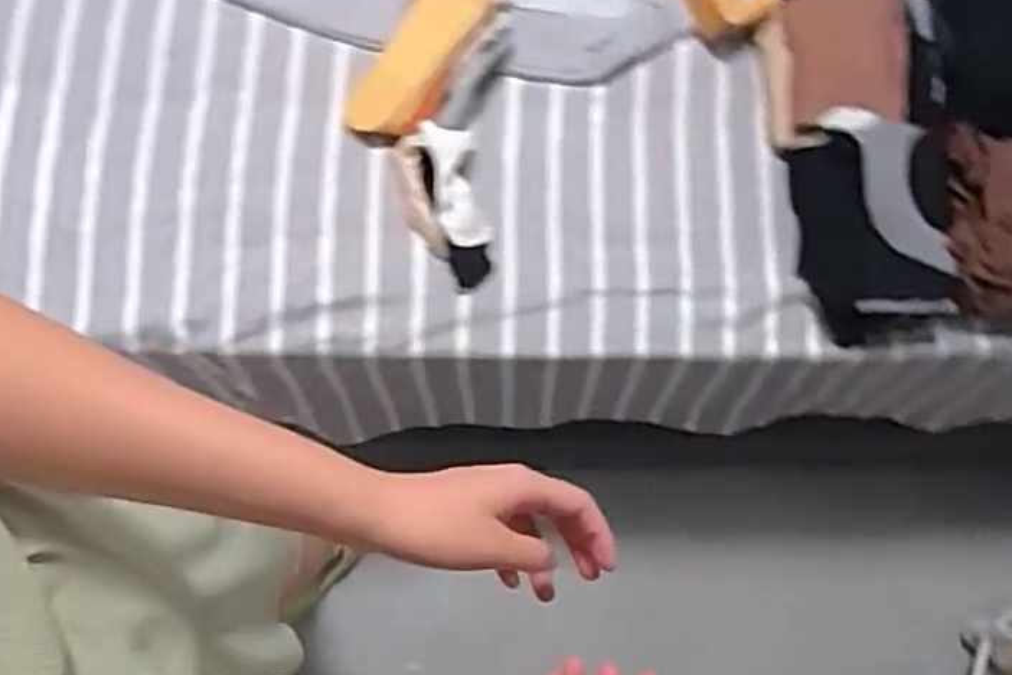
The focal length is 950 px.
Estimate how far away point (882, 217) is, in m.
0.898
